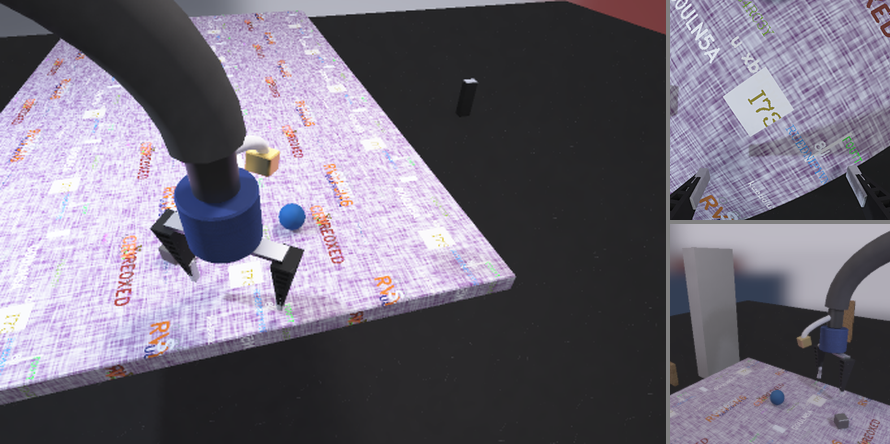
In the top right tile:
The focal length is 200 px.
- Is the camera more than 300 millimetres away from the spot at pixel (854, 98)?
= No
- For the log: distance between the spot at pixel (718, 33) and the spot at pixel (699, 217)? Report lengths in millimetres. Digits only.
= 195
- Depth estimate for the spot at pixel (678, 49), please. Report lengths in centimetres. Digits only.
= 15
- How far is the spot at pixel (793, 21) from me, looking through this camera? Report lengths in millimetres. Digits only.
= 142
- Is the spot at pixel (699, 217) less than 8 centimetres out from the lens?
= No
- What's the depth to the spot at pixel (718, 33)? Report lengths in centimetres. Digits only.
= 15
